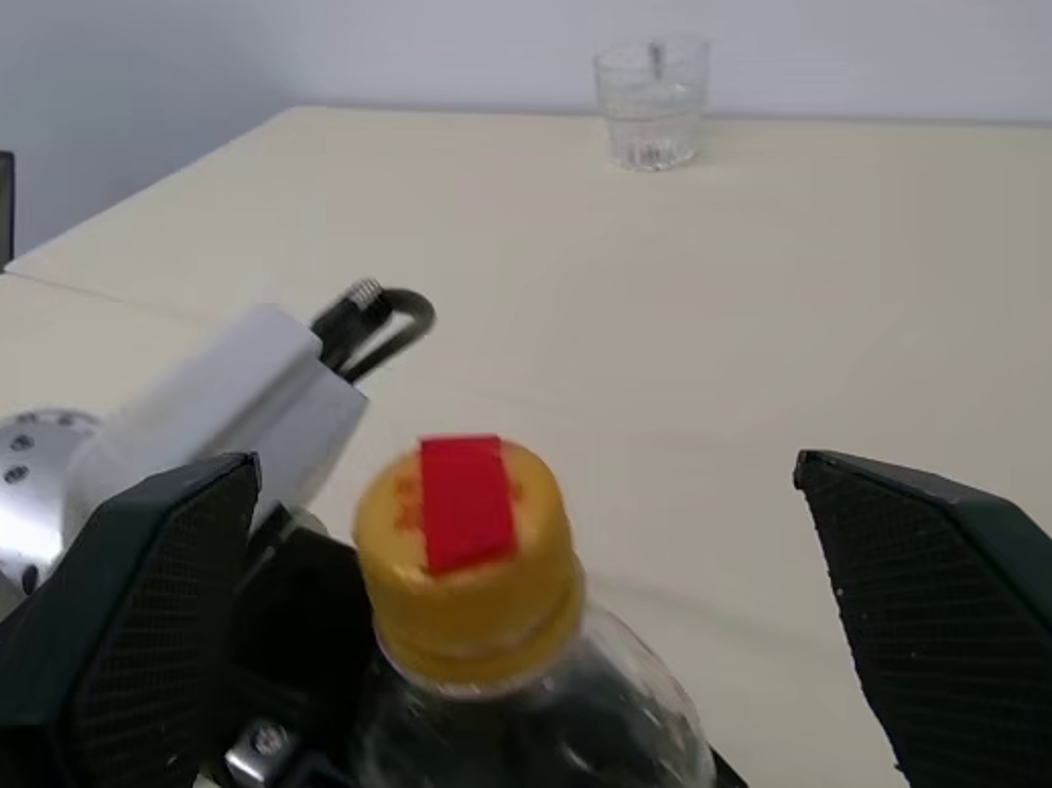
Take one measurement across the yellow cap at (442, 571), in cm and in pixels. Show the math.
True size ≈ 2.8 cm
Edge pixels: (367, 590), (570, 539)
Size in the image = √((570 - 367)² + (590 - 539)²) = 209 px
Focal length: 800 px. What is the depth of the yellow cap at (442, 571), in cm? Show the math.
Distance = focal length × true size / size in the image = 800 × 2.8 / 209 = 10.7 cm
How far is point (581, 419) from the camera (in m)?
0.390
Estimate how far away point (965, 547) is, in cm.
7.1
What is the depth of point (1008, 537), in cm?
7.1
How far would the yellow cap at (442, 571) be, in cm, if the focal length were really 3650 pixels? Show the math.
Distance = focal length × true size / size in the image = 3650 × 2.8 / 209 = 48.9 cm
